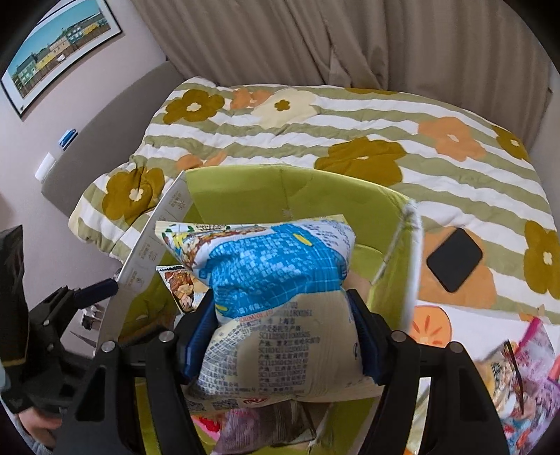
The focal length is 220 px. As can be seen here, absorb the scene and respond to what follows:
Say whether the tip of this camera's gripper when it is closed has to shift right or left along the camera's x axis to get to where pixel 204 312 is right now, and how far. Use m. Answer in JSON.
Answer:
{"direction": "left", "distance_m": 0.036}

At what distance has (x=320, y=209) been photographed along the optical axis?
20.1 centimetres

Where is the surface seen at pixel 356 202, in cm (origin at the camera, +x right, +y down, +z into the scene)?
(6.3, -3.1, 17.2)

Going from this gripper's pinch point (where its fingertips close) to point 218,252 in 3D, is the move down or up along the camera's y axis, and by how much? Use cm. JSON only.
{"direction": "up", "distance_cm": 3.0}

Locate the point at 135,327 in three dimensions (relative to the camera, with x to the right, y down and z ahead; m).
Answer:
(-0.178, 0.109, 0.202)

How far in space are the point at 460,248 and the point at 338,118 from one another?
0.61 m

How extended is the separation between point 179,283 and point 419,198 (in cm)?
54.2

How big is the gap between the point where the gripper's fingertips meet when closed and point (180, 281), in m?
0.13

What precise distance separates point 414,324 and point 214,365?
22.9 cm

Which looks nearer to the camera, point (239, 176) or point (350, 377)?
point (350, 377)

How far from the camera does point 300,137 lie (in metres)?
0.68

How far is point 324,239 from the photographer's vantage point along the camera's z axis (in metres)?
0.10

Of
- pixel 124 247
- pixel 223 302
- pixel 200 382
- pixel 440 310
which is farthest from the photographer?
pixel 124 247

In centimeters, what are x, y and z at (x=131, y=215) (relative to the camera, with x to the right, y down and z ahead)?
(-53.8, -8.4, 63.4)

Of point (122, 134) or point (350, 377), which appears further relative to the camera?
point (122, 134)

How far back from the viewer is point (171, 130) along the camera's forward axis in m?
0.76

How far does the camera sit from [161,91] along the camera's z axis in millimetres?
871

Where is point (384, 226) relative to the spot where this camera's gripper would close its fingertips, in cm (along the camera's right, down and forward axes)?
(8.4, -4.7, 3.3)

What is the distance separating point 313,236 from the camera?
0.10 metres

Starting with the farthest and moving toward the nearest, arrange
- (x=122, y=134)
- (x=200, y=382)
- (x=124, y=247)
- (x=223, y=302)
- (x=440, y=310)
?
(x=122, y=134)
(x=124, y=247)
(x=440, y=310)
(x=223, y=302)
(x=200, y=382)

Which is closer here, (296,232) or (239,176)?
(296,232)

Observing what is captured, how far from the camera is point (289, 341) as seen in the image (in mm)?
76

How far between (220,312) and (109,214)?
79.5 cm

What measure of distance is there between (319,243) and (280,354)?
0.166ft

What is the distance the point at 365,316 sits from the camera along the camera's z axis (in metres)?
0.09

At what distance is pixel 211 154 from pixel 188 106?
341 millimetres

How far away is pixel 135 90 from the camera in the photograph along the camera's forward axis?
747 millimetres
